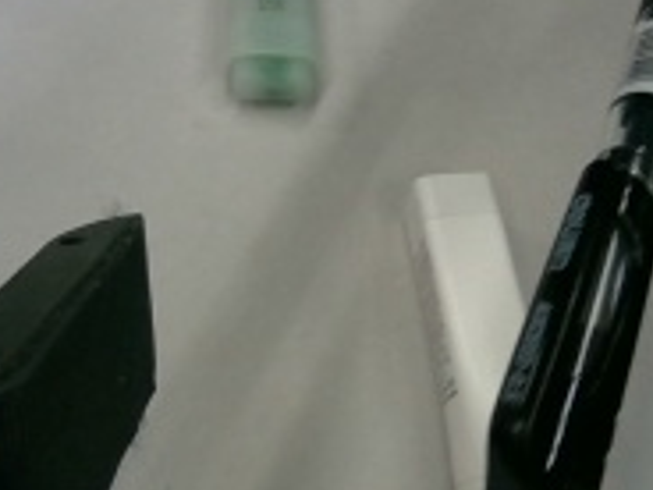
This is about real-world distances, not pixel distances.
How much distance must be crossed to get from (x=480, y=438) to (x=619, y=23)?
15.0cm

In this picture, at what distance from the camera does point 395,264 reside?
7.63 inches

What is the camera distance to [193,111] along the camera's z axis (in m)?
0.208

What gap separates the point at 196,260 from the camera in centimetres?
18.9

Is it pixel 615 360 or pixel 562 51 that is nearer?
pixel 615 360

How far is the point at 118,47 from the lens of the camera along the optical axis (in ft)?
0.704

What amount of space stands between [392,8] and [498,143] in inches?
2.16

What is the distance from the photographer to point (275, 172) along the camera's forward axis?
20.2 centimetres

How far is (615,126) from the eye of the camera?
10.9cm

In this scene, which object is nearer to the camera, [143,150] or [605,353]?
[605,353]

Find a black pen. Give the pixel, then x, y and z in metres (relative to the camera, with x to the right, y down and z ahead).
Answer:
[583,314], at (0.033, 0.009, 0.098)

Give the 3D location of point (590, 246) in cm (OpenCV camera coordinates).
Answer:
(3.5, 0.0, 10.1)

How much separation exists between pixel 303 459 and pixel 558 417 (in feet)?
0.287

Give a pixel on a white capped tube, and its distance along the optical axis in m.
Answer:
(470,314), 0.167 m

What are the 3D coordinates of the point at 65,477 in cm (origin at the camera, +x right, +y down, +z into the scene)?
(-2.5, 2.2, 7.6)

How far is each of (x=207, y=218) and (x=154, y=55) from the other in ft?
0.176

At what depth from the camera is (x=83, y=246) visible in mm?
90

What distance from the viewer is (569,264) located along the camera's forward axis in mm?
101

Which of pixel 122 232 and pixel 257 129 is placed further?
pixel 257 129
